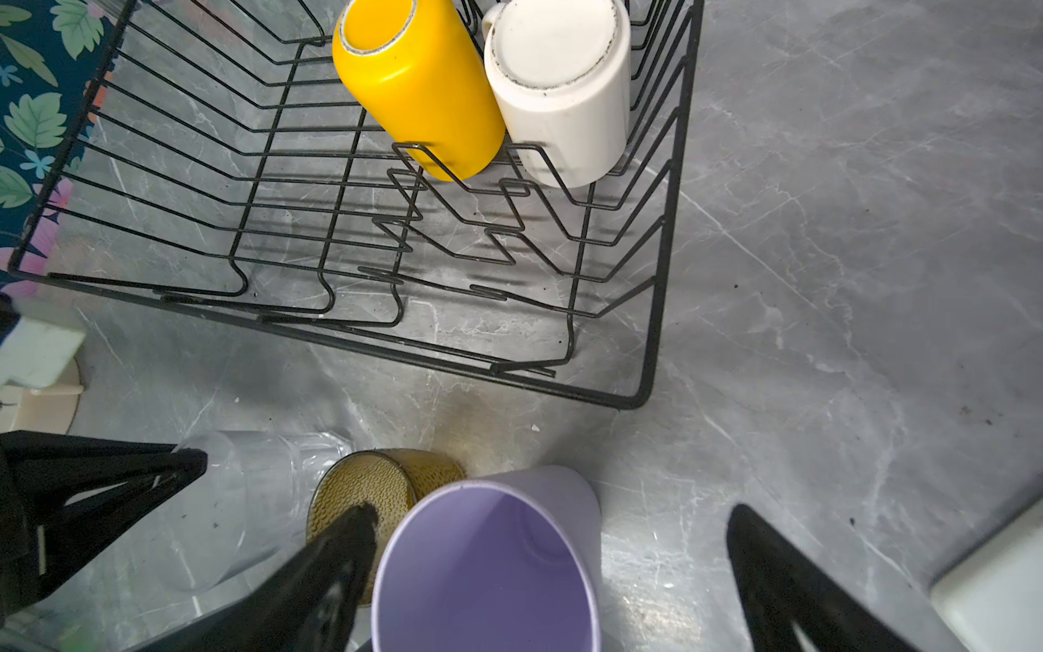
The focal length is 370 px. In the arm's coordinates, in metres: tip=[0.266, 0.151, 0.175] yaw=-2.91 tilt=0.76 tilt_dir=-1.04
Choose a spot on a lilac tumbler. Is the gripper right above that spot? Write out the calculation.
Lilac tumbler: at (484, 563)
Going straight down, the gripper lands at: (610, 456)
Offset right in the picture: about -0.062 m
Offset up in the picture: about -0.047 m
Picture right, in the arm's axes = (cos(yaw), sin(yaw)) = (cos(-2.91), sin(-2.91)) = (-0.973, -0.230)
Picture up, in the arm's axes = (-sin(yaw), cos(yaw)) = (0.230, -0.973)
Move = offset right * picture right + offset up * picture up = -0.062 * (-0.973, -0.230) + (-0.047) * (0.230, -0.973) = (0.050, 0.060) m
New position = tip + move = (0.266, 0.151) + (0.050, 0.060) = (0.316, 0.211) m
Length of the move = sqrt(0.050^2 + 0.060^2) = 0.078 m
Lined up (within 0.02 m)? 0.078 >= 0.02, so no
